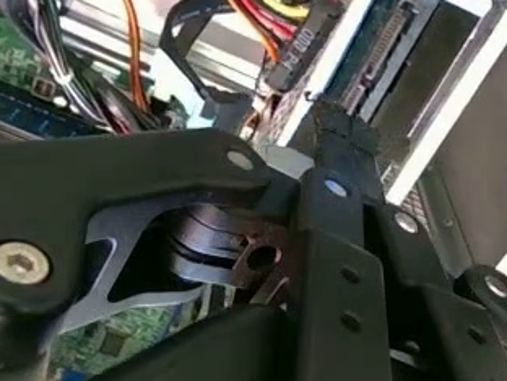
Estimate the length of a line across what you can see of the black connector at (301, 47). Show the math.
Physical span ≈ 2.5 cm
Endpoints: (274, 90), (333, 1)
Span in the image = √((333 - 274)² + (90 - 1)²) = 107 px
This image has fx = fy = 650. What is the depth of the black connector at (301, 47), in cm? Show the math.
Depth = focal length · physical span / span in the image = 650 · 2.5 / 107 = 15.2 cm
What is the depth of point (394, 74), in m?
0.190
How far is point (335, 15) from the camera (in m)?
0.149
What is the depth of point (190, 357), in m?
0.075
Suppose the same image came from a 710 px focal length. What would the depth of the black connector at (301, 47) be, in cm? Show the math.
Depth = focal length · physical span / span in the image = 710 · 2.5 / 107 = 16.6 cm
